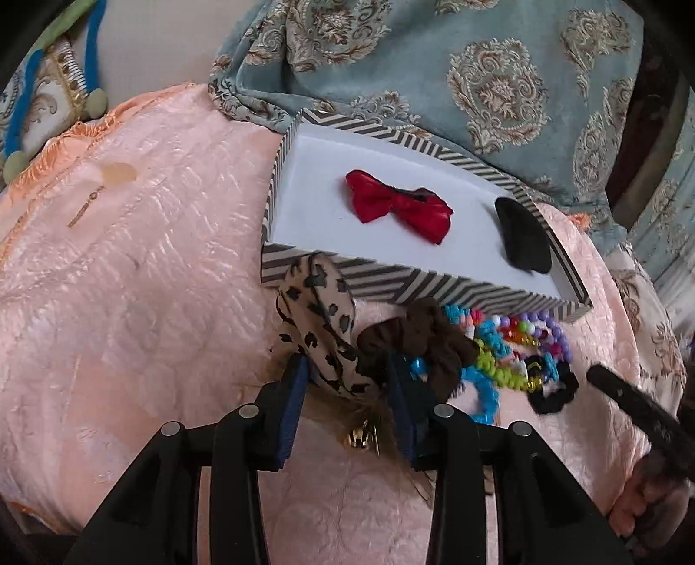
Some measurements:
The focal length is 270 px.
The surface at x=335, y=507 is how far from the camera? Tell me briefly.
That's 8.9 cm.

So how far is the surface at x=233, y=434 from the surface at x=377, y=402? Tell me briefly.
Looks like 6.9 cm.

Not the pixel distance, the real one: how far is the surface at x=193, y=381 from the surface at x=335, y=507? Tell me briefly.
About 8.6 cm, straight-line.

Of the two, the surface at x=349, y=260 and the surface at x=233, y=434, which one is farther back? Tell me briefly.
The more distant is the surface at x=349, y=260.

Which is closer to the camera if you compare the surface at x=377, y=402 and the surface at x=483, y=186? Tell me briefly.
The surface at x=377, y=402 is closer.

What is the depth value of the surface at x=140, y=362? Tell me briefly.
I'd say 9.7 cm.

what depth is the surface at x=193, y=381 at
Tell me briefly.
Around 10.4 cm.

